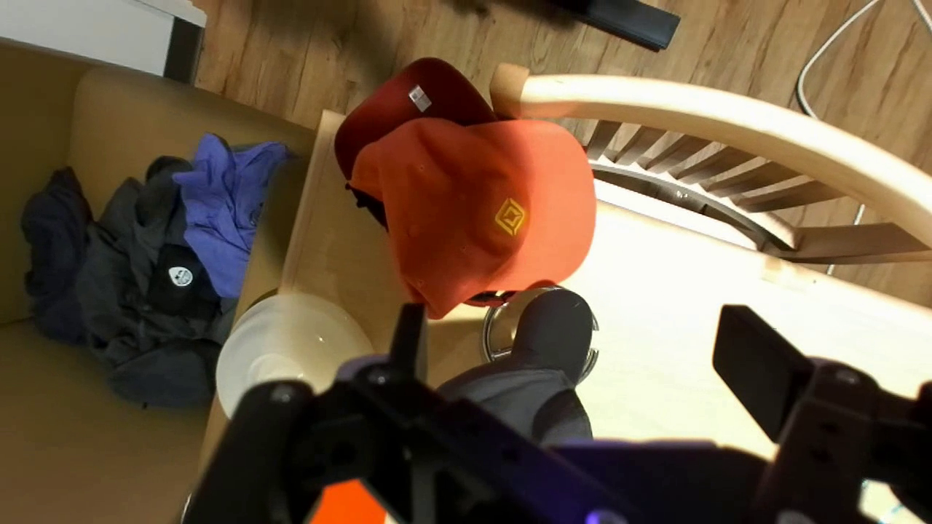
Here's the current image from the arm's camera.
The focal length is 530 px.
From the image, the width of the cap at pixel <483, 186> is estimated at 21.3cm.
